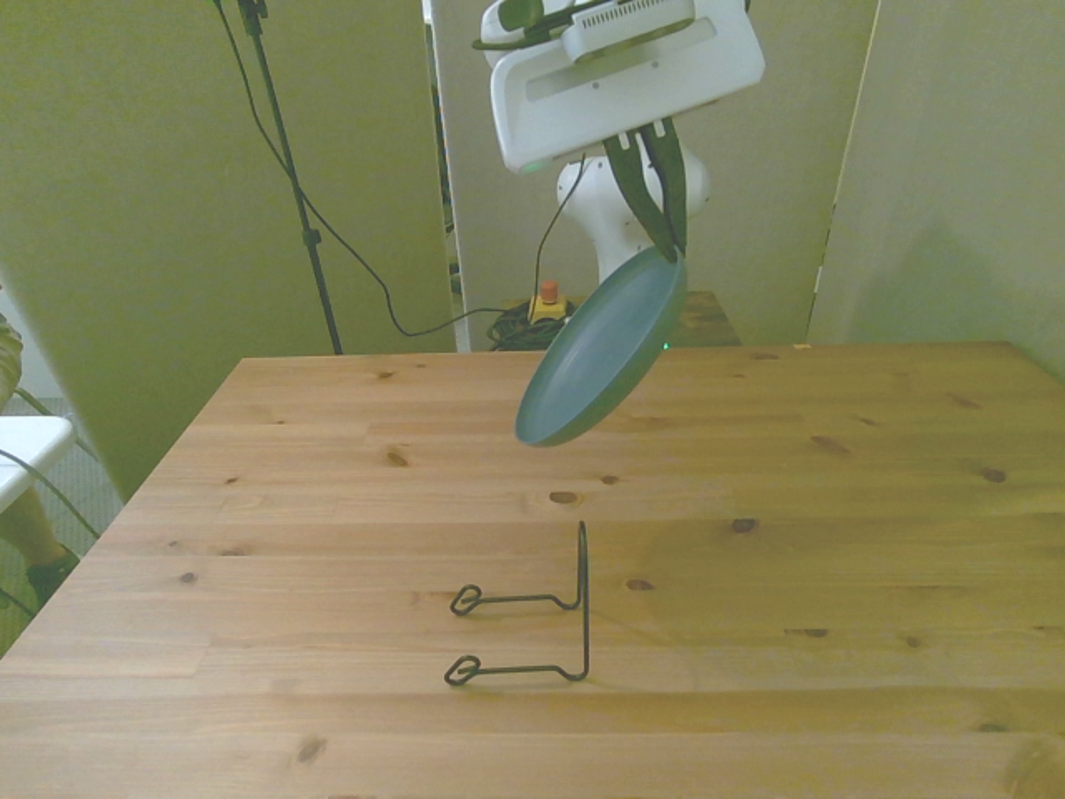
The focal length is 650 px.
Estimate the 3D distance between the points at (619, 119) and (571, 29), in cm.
6.9
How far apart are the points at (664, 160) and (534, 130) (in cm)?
9.8
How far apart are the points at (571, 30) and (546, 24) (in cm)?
2.0
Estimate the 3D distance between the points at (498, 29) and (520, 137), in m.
0.069
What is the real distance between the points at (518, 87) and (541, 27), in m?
0.041
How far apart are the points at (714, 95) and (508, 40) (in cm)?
15.9
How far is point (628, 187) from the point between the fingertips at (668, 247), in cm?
5.4
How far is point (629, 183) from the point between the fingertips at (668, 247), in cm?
5.6
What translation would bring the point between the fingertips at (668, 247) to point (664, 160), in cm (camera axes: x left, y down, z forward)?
0.7, -5.9, -2.1
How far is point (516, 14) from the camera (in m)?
0.435
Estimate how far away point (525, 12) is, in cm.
43.5
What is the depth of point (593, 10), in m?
0.440
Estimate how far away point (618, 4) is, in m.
0.439
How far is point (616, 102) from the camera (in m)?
0.460
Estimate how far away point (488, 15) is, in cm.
43.6
